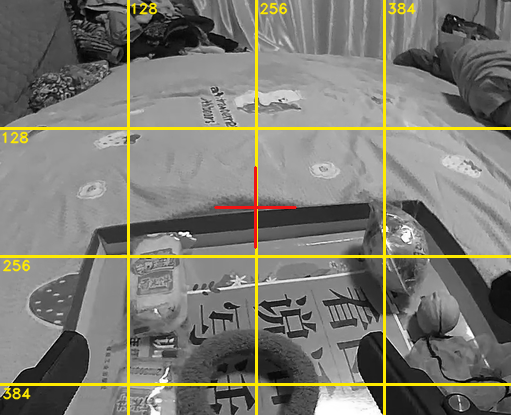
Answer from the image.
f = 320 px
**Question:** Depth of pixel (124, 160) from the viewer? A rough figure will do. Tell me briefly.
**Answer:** Measured from the camera, pixel (124, 160) is 16 inches away.

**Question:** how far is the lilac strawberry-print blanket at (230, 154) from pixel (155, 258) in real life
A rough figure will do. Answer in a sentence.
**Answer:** Pixel (155, 258) and the lilac strawberry-print blanket at (230, 154) are 8 inches apart.

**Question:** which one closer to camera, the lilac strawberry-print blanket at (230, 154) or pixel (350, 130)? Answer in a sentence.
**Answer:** In the depth comparison of the lilac strawberry-print blanket at (230, 154) and pixel (350, 130), the closer one is the lilac strawberry-print blanket at (230, 154).

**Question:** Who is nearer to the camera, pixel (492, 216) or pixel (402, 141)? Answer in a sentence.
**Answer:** Of pixel (402, 141) and pixel (492, 216), the one nearer the lens is pixel (492, 216).

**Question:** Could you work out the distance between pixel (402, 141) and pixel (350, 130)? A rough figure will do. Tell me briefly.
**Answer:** Going straight from pixel (402, 141) to pixel (350, 130) covers 3 inches.

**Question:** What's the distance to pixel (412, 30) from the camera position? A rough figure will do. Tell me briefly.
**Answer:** Pixel (412, 30) lies at roughly 92 inches from the camera.

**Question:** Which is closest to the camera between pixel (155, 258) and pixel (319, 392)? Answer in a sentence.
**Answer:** Of pixel (155, 258) and pixel (319, 392), the one in front from the camera's view is pixel (319, 392).

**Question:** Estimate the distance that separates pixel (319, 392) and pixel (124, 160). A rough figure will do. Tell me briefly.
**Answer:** The estimated distance from pixel (124, 160) to pixel (319, 392) is 14 inches.

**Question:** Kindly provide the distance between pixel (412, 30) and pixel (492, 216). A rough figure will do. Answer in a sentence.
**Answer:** In the real scene, pixel (412, 30) and pixel (492, 216) are separated by 112 inches, point to point.

